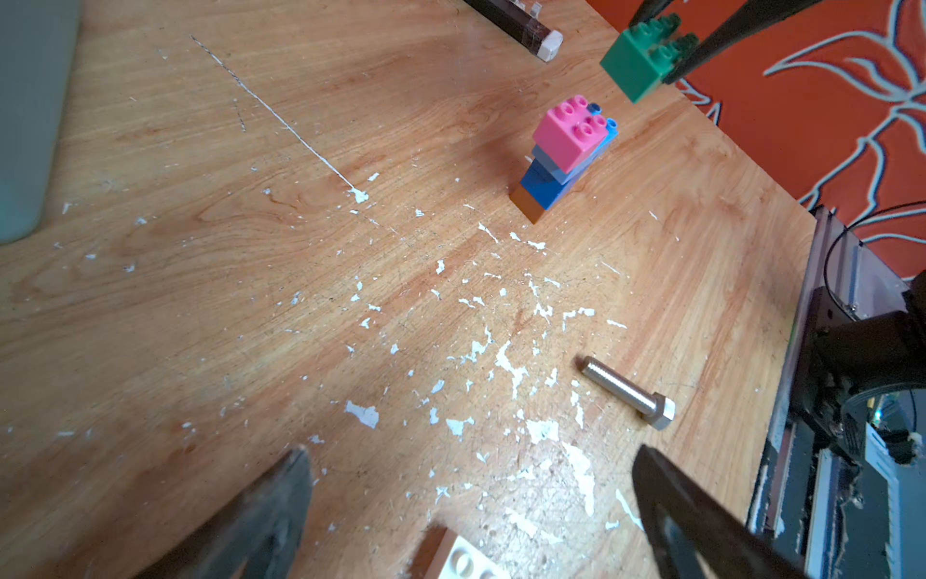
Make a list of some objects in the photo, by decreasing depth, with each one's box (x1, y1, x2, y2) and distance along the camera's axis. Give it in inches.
orange toy brick: [509, 183, 546, 224], 10.9 in
blue toy brick: [520, 159, 582, 210], 10.3 in
metal hex bolt: [579, 356, 676, 430], 8.7 in
pink toy brick: [533, 95, 608, 173], 8.5 in

